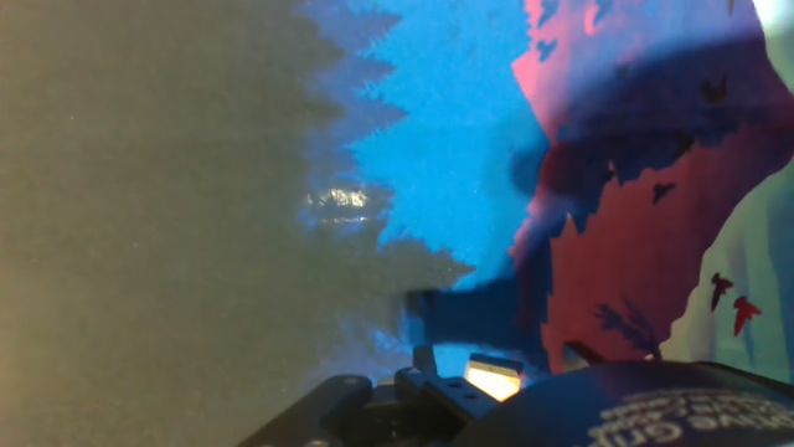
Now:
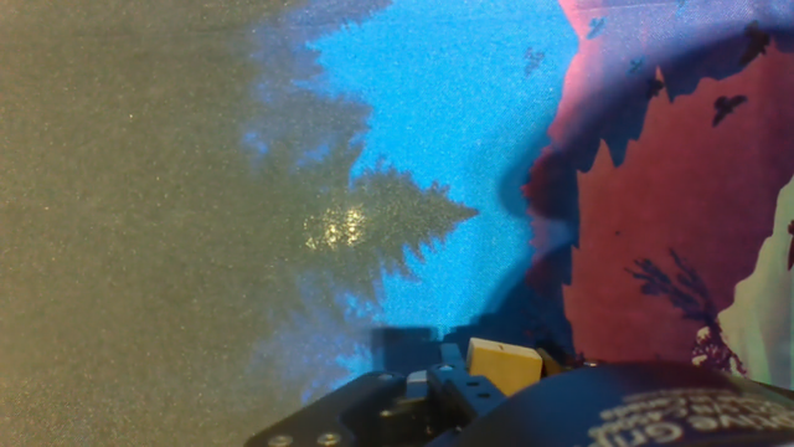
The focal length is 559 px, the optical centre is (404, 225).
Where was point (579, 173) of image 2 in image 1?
[551, 238]
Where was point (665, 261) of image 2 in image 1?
[618, 305]
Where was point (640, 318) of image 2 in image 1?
[600, 348]
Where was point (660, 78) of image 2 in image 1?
[612, 168]
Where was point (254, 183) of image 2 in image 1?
[307, 248]
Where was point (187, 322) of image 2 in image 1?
[257, 353]
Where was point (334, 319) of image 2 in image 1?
[367, 350]
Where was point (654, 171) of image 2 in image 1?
[608, 238]
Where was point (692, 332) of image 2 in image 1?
[639, 358]
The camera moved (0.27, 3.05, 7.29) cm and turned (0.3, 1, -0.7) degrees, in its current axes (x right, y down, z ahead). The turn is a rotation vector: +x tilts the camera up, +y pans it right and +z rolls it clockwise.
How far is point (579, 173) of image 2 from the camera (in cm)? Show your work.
In image 1: (551, 238)
Lens distortion: small
Without the rotation = (551, 238) rotated by (-0.3, -1, 0.7) degrees = (540, 243)
Parallax in y = 243 - 173 = 70 px
Pixels from centre = 243 - 225 = 18 px
Depth = (focal length * move down - pixels from centre * move ahead) / parallax = (559 * 3.05 - 18 * 7.29) / 70 = (1704.95 - 131.22) / 70 = 1573.73 / 70 = 22.5 cm
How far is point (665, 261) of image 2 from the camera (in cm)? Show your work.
In image 1: (618, 305)
Lens distortion: small
Without the rotation = (618, 305) rotated by (-0.3, -1, 0.7) degrees = (606, 310)
Parallax in x = 606 - 665 = -59 px
Pixels from centre = 606 - 404 = 202 px
Depth = (focal length * move right - pixels from centre * move ahead) / parallax = (559 * 0.27 - 202 * 7.29) / (-59) = (150.93 - 1472.58) / (-59) = -1321.65 / (-59) = 22.4 cm
